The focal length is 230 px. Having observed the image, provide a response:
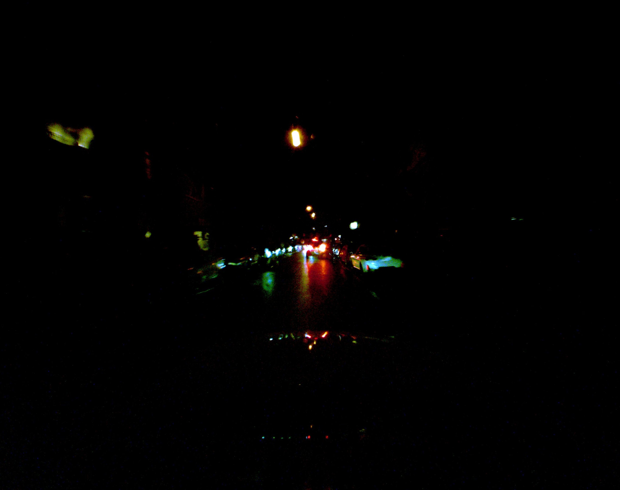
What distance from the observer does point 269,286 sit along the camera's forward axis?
29.4ft

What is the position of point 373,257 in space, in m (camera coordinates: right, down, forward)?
(2.58, 0.59, 10.08)

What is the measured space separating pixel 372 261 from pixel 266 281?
4.68m

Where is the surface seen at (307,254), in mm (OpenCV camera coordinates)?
(-705, 1107, 23111)

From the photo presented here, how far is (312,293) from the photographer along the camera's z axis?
24.5 ft

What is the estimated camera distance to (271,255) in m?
15.7

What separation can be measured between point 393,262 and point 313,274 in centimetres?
403

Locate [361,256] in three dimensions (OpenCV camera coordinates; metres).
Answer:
(2.20, 0.61, 10.92)

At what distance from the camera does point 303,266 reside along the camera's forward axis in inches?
612

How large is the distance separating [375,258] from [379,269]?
0.50 m

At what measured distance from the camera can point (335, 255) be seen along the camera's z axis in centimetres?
2067

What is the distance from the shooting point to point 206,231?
63.3 feet

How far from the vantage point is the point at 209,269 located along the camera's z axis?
31.2 ft

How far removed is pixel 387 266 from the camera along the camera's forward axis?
32.7 feet

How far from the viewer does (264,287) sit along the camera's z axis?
28.3ft
